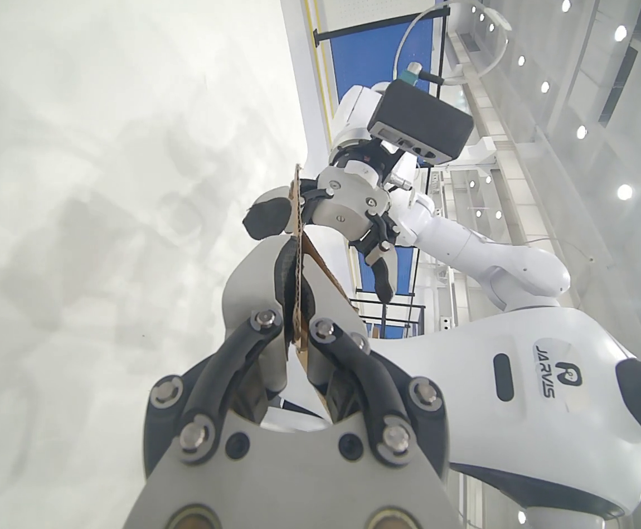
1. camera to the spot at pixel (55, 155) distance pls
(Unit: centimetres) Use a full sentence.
The estimated depth of the spot at pixel (55, 155) from the camera is 16.3cm.
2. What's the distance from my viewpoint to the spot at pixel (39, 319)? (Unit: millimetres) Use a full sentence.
Looking through the camera, the spot at pixel (39, 319) is about 160mm away.
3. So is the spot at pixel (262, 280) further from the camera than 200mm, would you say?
no
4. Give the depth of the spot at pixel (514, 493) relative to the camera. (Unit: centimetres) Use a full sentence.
Along the camera's viewing axis, the spot at pixel (514, 493) is 38.4cm out.
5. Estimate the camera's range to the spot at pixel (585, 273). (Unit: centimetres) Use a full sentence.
The distance between the lens and the spot at pixel (585, 273) is 386.0cm.
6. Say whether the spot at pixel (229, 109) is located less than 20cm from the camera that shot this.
no
